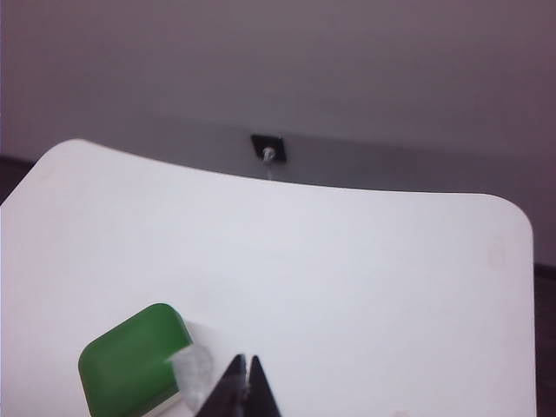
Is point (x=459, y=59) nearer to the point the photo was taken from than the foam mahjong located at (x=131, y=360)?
nope
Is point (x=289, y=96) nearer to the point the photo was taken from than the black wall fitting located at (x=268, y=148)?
yep
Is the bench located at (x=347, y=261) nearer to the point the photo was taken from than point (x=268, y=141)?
yep
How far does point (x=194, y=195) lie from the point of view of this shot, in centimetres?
55.7 centimetres
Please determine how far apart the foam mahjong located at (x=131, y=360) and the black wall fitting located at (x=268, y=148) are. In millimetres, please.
759 millimetres
